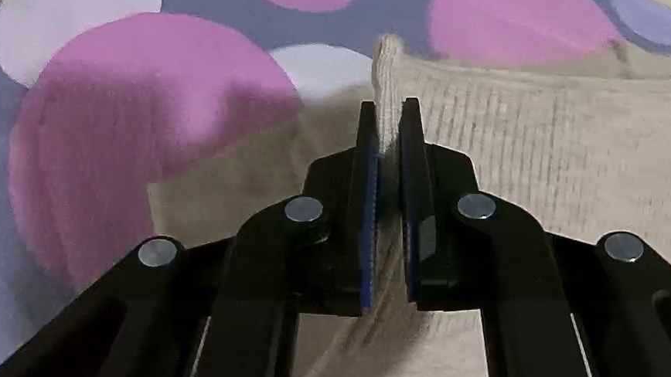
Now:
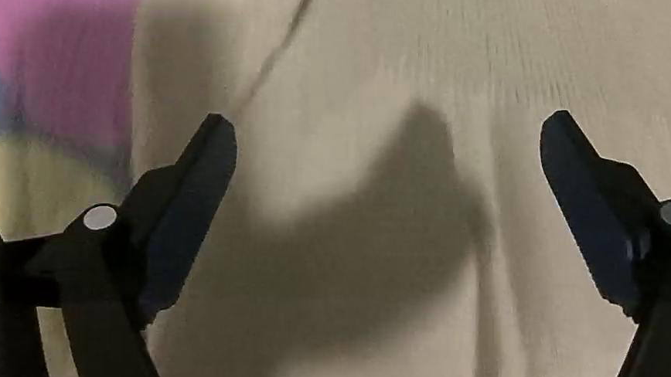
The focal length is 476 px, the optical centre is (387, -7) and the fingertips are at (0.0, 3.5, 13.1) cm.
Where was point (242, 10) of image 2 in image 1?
[241, 194]
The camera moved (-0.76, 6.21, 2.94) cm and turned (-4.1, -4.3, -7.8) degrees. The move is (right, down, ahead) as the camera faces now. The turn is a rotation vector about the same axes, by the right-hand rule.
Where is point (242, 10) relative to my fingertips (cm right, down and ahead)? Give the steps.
Same point in image 1: (241, 194)
Lens distortion: too large to triangulate
Depth by eye ≈ 18.2 cm
Right of the camera ≈ -5.7 cm
Down from the camera ≈ 0.7 cm
From the fingertips = (right, down, depth) − fingertips = (-5.7, 0.7, 18.2) − (0.0, 3.5, 13.1) = (-5.7, -2.8, 5.1) cm
Between the fingers? no
